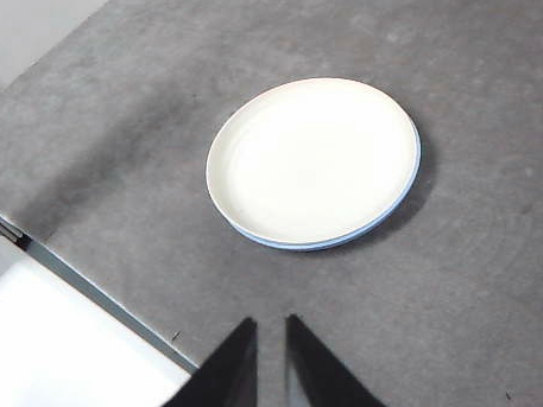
**Depth of the spot at pixel (52, 11) minus depth of the spot at pixel (376, 215)? Answer in a sentence.**
How much farther the spot at pixel (52, 11) is than the spot at pixel (376, 215) from the camera: 102.0 cm.

**Please tell me the depth of the white plate near (311, 160) as seen from the camera. Answer in a sentence.**
From the viewpoint of this photo, the white plate near (311, 160) is 52.9 cm away.

**The spot at pixel (300, 347) — depth? Answer in a sentence.**
Measured from the camera, the spot at pixel (300, 347) is 10.5 cm away.

